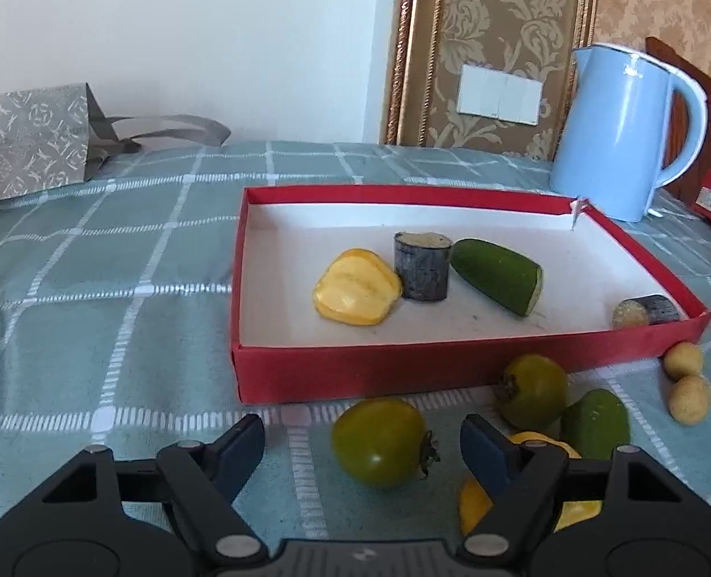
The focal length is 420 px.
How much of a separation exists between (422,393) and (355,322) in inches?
2.23

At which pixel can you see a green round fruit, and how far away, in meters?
(380, 442), 0.140 meters

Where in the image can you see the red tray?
(425, 368)

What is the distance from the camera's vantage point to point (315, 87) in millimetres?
712

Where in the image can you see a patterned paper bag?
[12,136]

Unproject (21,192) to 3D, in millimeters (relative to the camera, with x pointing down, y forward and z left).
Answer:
(-118, 365, 381)

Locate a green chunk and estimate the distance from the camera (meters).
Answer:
(595,425), 0.149 meters

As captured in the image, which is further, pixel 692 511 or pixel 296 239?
pixel 296 239

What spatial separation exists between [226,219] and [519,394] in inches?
10.70

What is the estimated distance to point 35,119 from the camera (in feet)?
1.158

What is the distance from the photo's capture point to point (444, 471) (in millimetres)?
161

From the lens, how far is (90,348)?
7.77 inches

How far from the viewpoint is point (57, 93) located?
0.347m

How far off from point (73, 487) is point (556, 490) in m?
0.106

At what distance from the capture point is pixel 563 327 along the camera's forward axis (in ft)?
0.841

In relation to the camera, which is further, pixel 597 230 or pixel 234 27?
pixel 234 27

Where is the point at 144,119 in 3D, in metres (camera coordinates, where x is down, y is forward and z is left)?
(-0.247, 0.520, 0.302)

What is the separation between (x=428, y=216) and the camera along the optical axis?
0.354 metres

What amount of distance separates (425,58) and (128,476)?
719 mm

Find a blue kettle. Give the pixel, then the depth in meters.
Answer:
(624, 131), 0.447 meters

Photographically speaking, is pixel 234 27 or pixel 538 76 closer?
pixel 234 27

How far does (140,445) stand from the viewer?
153 millimetres
